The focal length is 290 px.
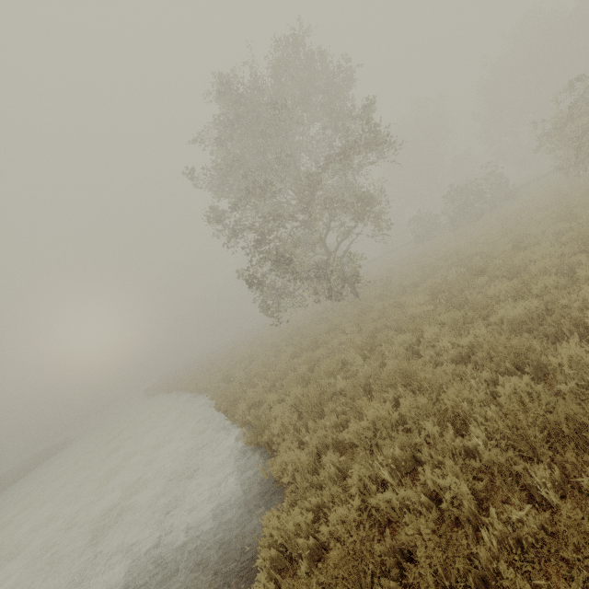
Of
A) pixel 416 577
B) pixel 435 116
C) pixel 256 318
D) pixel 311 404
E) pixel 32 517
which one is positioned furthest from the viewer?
pixel 256 318

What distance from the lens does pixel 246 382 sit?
13133 mm

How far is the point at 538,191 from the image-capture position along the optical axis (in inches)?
763

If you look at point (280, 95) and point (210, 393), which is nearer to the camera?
point (280, 95)

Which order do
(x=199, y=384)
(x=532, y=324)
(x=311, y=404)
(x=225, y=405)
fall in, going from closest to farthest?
1. (x=532, y=324)
2. (x=311, y=404)
3. (x=225, y=405)
4. (x=199, y=384)

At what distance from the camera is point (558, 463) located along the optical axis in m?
3.03

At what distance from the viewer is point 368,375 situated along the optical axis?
24.4 ft

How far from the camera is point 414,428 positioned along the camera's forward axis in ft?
14.5

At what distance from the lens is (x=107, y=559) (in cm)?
657

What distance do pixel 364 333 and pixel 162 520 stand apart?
7.68 m

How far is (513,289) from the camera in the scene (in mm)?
7090

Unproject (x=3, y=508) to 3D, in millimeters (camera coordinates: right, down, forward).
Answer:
(-18483, 13578, 18688)

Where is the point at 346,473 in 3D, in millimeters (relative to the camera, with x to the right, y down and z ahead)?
(841, 2897, 4766)

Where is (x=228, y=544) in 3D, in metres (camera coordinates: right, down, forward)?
(-1.08, 4.10, 4.83)

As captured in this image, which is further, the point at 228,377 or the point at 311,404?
the point at 228,377

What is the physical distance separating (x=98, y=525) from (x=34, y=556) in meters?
2.62

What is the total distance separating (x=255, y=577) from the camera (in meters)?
3.93

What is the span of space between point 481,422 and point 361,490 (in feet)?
6.05

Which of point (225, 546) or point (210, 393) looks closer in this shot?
point (225, 546)

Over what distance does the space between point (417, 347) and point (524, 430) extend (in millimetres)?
3923

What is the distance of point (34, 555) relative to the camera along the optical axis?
917 centimetres

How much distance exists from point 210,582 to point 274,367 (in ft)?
29.8
